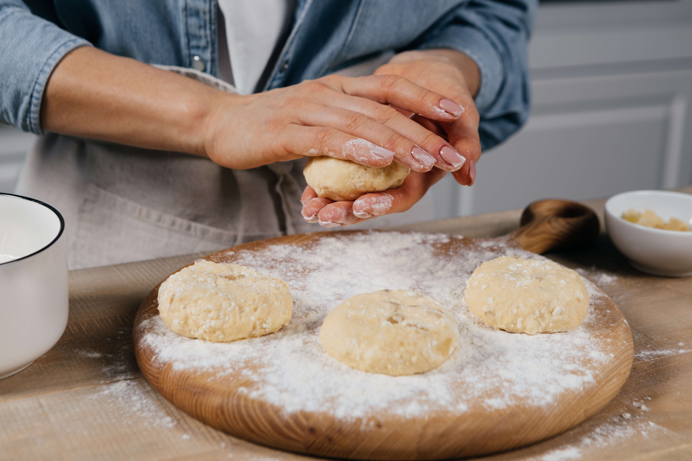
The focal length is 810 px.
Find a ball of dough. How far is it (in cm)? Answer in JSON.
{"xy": [390, 332], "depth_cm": 48.4}
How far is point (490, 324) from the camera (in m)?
0.527
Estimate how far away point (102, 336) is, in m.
0.542
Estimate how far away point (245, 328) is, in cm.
50.6
